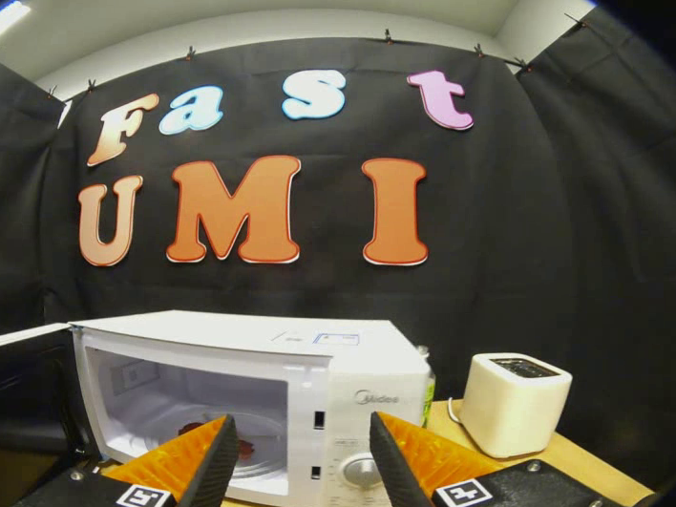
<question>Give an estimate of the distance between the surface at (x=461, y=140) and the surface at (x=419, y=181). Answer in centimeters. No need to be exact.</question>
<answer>22 centimeters</answer>
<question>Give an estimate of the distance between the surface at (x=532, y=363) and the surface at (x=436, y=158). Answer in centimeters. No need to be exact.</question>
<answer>62 centimeters</answer>
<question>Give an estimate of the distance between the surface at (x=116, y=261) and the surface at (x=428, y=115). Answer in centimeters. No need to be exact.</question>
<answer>104 centimeters</answer>
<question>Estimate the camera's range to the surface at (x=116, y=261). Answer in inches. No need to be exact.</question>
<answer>28 inches</answer>
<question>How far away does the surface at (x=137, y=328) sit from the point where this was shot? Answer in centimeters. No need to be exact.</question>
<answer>31 centimeters</answer>
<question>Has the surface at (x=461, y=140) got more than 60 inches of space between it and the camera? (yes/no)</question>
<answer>no</answer>
